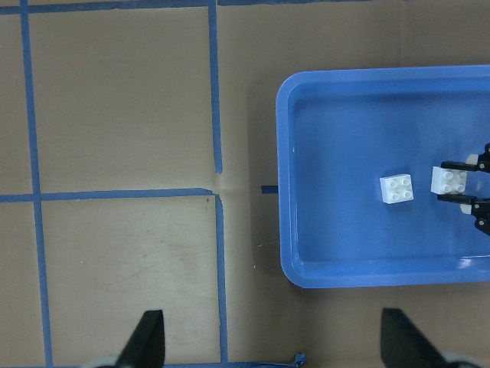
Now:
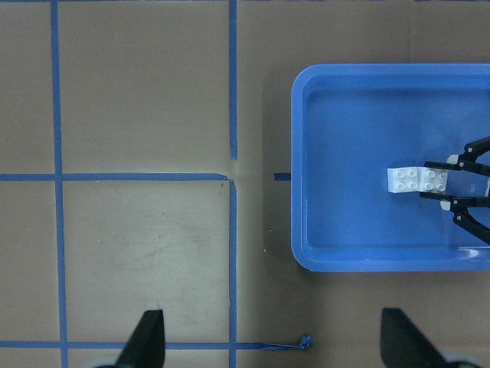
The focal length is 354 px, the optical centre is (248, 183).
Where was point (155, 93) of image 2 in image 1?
[134, 106]
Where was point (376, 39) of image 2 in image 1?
[365, 42]
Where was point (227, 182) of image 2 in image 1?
[213, 196]
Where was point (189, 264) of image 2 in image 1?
[176, 283]
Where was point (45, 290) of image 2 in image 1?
[28, 314]
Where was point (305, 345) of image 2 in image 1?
[299, 363]
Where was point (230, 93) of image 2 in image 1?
[213, 104]
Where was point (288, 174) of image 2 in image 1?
[275, 186]
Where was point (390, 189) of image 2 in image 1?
[384, 200]
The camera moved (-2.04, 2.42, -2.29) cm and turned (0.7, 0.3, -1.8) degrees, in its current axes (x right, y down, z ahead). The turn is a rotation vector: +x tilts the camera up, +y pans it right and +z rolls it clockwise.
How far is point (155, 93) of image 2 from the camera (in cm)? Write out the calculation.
In image 1: (134, 106)
Lens distortion: small
Corrected for the turn = (134, 106) rotated by (-0.7, -0.3, 1.8) degrees = (135, 107)
Shift in x = 135 - 155 = -20 px
Pixels from centre = 135 - 248 = -113 px
Depth = (focal length * move right - pixels from centre * move ahead) / shift = (354 * (-2.04) - (-113) * (-2.29)) / (-20) = (-722.16 - 258.77) / (-20) = -980.93 / (-20) = 49.0 cm
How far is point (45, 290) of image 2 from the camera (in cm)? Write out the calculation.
In image 1: (28, 314)
Lens distortion: small
Corrected for the turn = (28, 314) rotated by (-0.7, -0.3, 1.8) degrees = (20, 312)
Shift in x = 20 - 45 = -25 px
Pixels from centre = 20 - 248 = -228 px
Depth = (focal length * move right - pixels from centre * move ahead) / shift = (354 * (-2.04) - (-228) * (-2.29)) / (-25) = (-722.16 - 522.12) / (-25) = -1244.28 / (-25) = 49.8 cm
